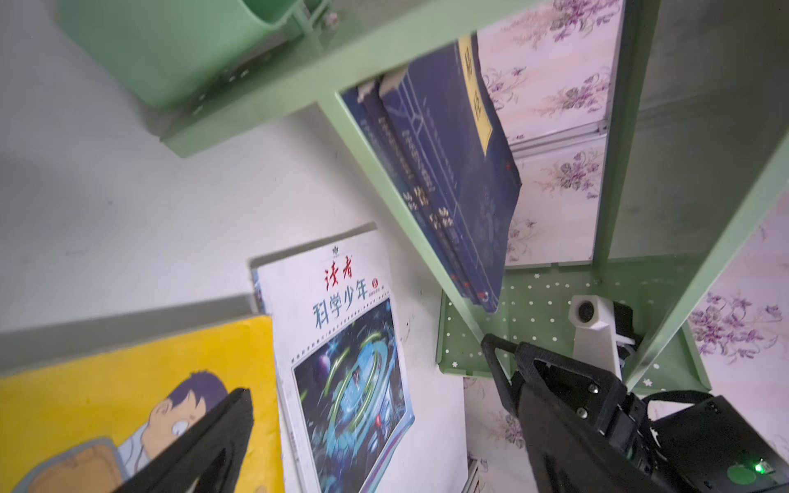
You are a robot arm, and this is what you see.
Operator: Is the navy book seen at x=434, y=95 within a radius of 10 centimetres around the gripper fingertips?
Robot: no
